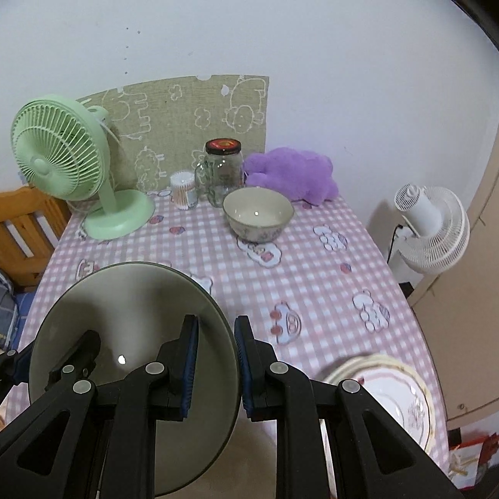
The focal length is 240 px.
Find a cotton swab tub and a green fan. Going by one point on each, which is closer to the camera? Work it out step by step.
Cotton swab tub: pixel (183, 190), depth: about 47.7 cm
Green fan: pixel (63, 161), depth: about 27.8 cm
Depths: 27.8 < 47.7
Answer: green fan
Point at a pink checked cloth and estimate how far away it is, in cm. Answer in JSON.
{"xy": [293, 276], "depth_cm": 38.0}
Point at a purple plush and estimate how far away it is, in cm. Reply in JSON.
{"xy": [293, 175], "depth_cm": 47.2}
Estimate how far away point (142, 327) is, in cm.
13.7
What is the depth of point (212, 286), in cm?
37.6
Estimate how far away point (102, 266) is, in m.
0.413
